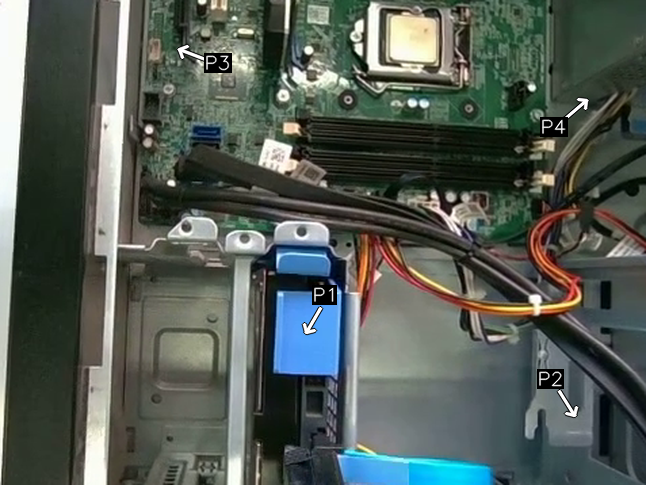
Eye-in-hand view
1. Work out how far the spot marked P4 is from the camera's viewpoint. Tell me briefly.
Depth: 13.9 inches.
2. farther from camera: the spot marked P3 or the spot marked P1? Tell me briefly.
The spot marked P3 lies farther out.
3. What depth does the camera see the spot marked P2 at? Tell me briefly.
The spot marked P2 sits about 11.2 inches away.
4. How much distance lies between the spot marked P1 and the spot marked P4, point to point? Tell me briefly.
About 10.9 inches.
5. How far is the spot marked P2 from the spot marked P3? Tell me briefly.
~11.6 inches
